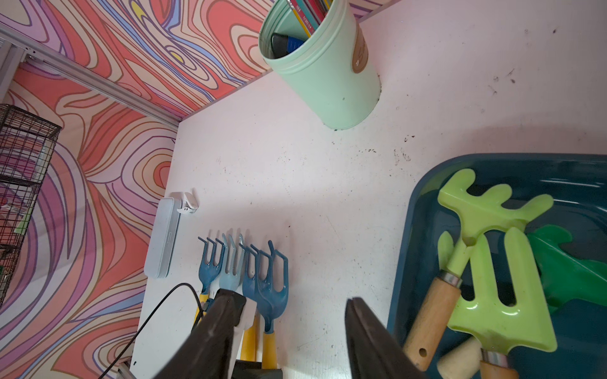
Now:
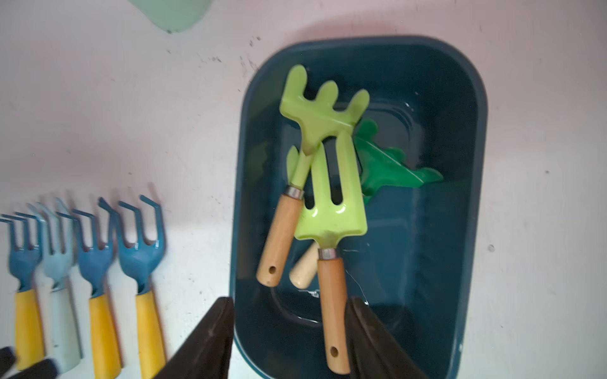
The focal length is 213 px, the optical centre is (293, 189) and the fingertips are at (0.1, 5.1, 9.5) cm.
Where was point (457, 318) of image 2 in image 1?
out of view
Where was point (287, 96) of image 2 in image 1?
[448, 189]
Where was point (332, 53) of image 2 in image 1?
[509, 162]
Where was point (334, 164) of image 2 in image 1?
[503, 260]
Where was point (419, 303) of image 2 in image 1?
out of view
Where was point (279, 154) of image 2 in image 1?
[430, 236]
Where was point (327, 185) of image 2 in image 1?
[492, 281]
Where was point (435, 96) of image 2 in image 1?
out of view
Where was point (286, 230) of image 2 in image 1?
[441, 316]
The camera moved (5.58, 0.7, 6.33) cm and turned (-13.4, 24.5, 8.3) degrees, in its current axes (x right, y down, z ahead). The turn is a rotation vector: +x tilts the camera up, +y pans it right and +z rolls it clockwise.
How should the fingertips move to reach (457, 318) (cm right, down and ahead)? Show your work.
In image 1: out of view, so can't triangulate
Depth by eye ~ 15.0 cm
Right of the camera ~ 11.6 cm
Down from the camera ~ 8.6 cm
Offset = (right, down, depth) - fingertips = (11.6, 8.6, 15.0) - (0.1, 5.1, 9.5) = (11.5, 3.5, 5.5) cm
Would closing now pinch that exact spot? no
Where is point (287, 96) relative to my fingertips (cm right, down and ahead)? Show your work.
In image 1: (448, 189)
Lens distortion: small
With the camera's turn undone = (448, 189) rotated by (13.4, -24.5, -8.3) degrees = (335, 129)
Parallax in x = 335 - 287 = 48 px
Pixels from centre = 335 - 293 = 42 px
Depth = (focal length * move right - pixels from centre * move ahead) / parallax = (213 * 5.58 - 42 * 6.33) / 48 = (1188.54 - 265.86) / 48 = 922.68 / 48 = 19.2 cm
Right of the camera ~ -0.5 cm
Down from the camera ~ -7.9 cm
Offset = (right, down, depth) - fingertips = (-0.5, -7.9, 19.2) - (0.1, 5.1, 9.5) = (-0.6, -13.0, 9.7) cm
Would closing now pinch that exact spot? no
